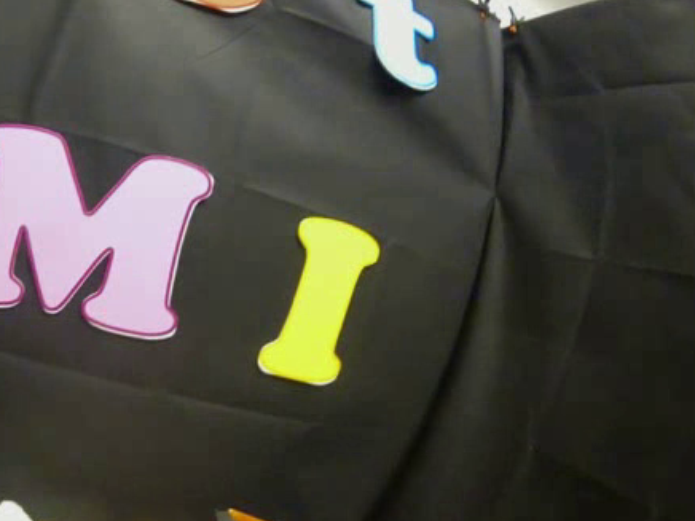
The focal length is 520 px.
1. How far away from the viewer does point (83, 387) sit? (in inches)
27.3 inches
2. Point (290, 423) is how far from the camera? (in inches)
34.9 inches
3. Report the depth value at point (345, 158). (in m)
0.926 meters
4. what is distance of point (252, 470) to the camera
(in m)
0.854 meters
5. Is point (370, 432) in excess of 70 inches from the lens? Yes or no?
No
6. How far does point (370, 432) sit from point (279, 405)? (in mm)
225 millimeters
